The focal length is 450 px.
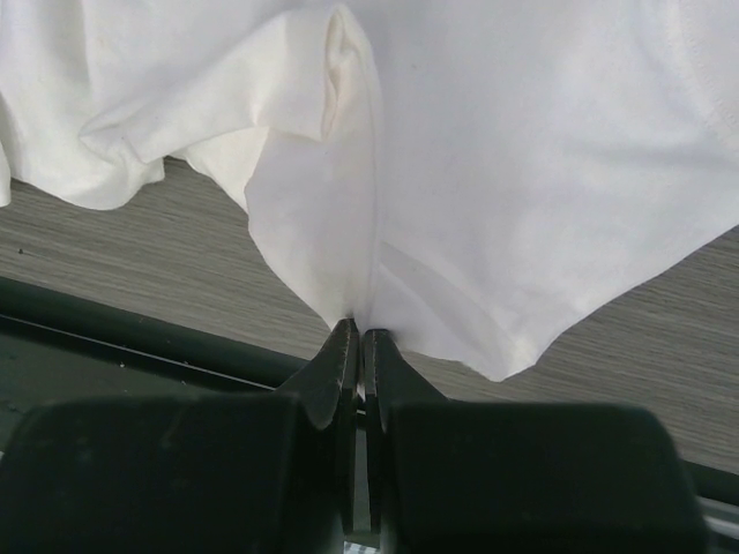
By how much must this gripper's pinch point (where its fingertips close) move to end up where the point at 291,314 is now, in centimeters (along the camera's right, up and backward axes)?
(-3.9, -0.2, -8.5)

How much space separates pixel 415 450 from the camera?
33 millimetres

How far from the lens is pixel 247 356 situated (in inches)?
9.98

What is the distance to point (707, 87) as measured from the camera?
16.7 centimetres

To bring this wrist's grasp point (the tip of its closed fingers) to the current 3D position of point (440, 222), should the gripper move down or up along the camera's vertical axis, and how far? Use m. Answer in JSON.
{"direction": "up", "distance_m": 0.042}

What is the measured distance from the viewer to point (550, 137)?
0.181 metres

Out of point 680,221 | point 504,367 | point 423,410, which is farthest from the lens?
point 504,367

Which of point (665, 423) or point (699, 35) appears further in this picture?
point (665, 423)

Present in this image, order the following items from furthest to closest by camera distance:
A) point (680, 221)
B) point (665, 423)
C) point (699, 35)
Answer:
point (665, 423) > point (680, 221) > point (699, 35)

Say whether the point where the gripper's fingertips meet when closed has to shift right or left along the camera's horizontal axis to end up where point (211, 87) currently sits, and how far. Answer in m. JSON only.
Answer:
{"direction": "left", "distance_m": 0.056}

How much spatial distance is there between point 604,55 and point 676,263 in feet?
0.315

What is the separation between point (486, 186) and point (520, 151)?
0.063ft

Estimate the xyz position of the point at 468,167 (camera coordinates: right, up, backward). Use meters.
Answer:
(0.041, 0.046, -0.190)

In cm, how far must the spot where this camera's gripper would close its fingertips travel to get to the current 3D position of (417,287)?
6.5

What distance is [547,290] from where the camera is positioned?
0.209 metres

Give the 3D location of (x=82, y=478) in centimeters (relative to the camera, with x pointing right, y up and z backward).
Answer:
(-2.0, -1.4, -3.1)

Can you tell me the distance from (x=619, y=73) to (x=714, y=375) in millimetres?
162

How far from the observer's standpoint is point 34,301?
0.820ft

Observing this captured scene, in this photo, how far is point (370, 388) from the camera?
0.089m

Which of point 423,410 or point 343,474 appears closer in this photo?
point 423,410

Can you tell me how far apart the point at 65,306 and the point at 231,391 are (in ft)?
0.339

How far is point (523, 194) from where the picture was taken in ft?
0.631

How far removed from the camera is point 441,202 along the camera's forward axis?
0.196 meters

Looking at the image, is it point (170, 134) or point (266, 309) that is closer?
point (170, 134)

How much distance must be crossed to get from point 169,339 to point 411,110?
0.181 m

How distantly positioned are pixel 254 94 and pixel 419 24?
67 millimetres

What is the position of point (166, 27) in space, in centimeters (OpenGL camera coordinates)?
(-7.9, 9.6, -17.2)
